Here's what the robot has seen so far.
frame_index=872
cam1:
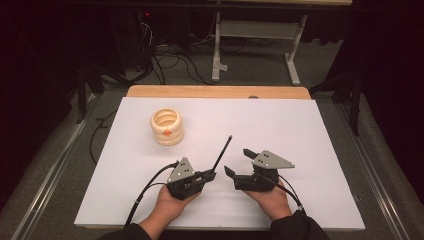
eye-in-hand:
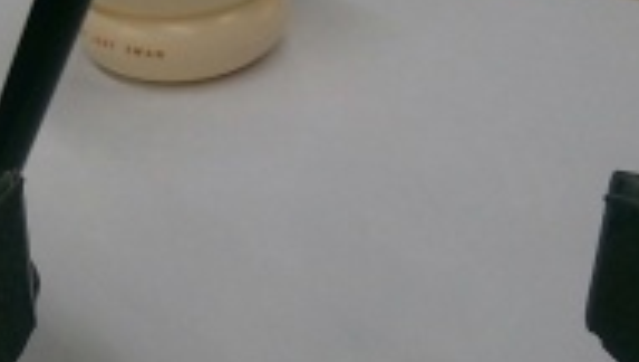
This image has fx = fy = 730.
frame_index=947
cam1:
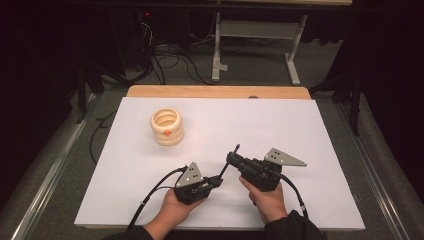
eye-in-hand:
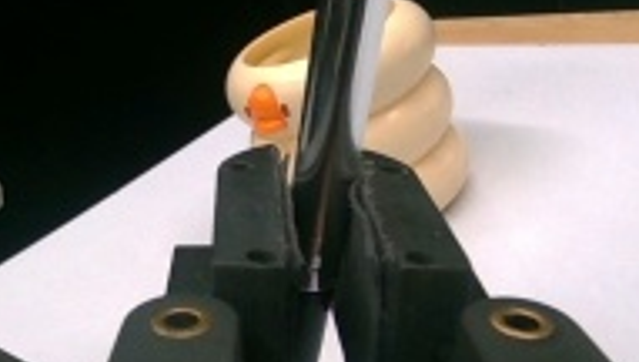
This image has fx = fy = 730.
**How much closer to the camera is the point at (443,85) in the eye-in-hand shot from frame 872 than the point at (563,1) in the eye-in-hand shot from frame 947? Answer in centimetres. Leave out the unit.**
109

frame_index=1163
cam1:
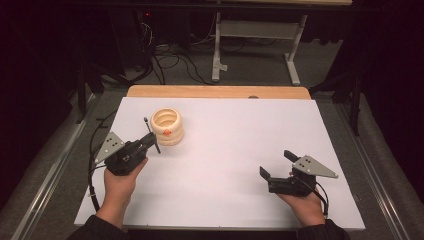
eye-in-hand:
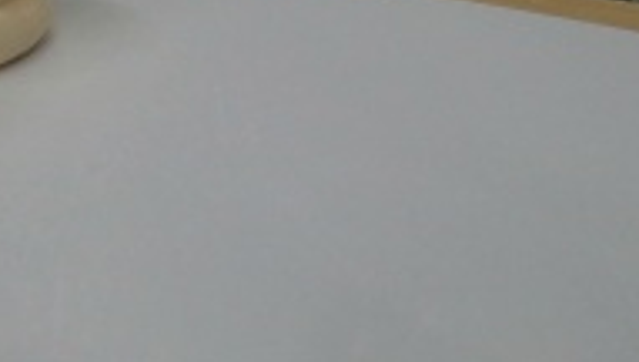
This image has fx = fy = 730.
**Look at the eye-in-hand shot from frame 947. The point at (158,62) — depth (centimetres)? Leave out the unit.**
106

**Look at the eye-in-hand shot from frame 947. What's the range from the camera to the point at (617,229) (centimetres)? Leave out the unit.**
31

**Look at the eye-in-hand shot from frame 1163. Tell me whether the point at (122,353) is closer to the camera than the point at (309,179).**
yes

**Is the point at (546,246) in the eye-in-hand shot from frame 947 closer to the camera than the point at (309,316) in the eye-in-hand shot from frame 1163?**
no

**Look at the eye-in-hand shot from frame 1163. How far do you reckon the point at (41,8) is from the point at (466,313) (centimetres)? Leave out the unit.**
28

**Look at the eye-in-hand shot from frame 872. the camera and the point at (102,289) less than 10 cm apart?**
no

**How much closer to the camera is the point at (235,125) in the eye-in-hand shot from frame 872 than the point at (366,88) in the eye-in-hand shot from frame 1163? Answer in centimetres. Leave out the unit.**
5

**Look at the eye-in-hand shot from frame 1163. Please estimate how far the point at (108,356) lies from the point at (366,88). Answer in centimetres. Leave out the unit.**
19

